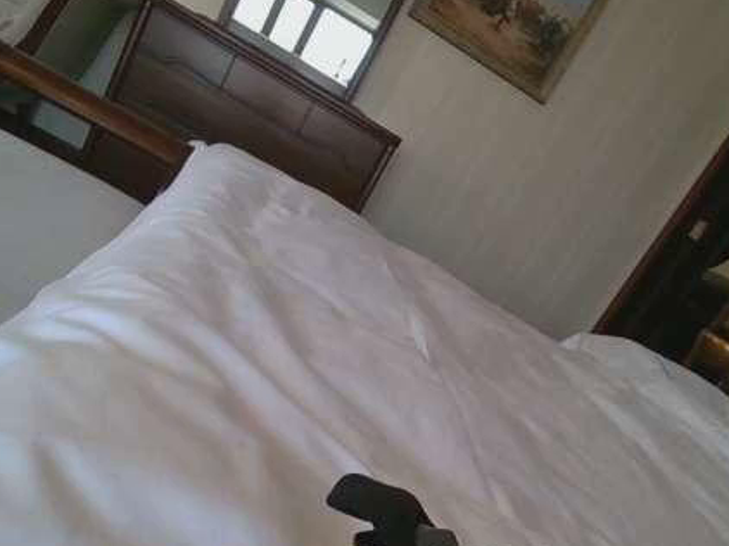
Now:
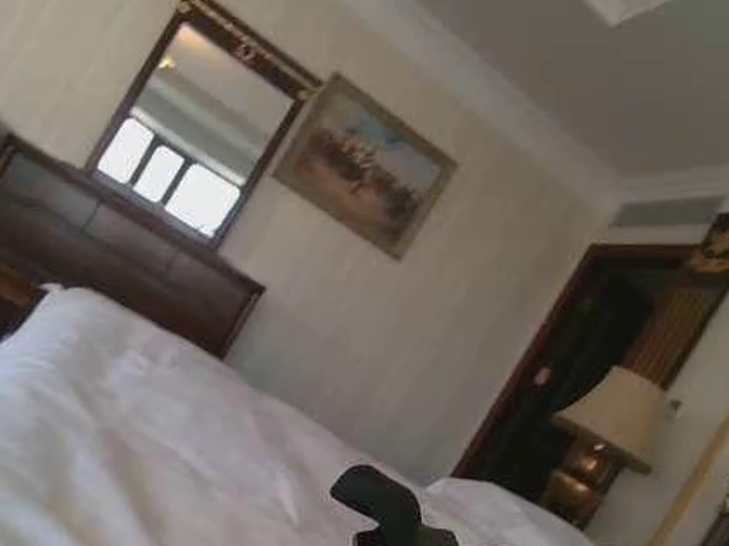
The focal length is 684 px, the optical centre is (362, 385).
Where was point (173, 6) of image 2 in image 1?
out of view
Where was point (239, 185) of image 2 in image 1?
[372, 29]
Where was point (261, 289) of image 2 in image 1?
[397, 141]
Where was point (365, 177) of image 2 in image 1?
[509, 8]
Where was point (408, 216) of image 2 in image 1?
[556, 52]
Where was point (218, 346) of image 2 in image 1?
[354, 199]
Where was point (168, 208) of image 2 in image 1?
[303, 57]
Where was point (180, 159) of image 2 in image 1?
[312, 4]
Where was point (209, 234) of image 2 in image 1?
[344, 83]
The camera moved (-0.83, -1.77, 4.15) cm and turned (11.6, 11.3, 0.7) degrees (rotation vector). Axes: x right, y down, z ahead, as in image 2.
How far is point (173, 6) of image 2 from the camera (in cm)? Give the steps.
Match in image 1: out of view, so can't triangulate
Depth ≈ 315.8 cm
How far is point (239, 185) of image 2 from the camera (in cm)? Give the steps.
Match in image 1: (372, 29)
Lens distortion: small
Without the rotation = (372, 29) rotated by (-11.6, -11.3, -0.7) degrees = (237, 187)
Shift in x = 237 − 239 = -2 px, too small to triangulate
Depth ≈ 337.8 cm
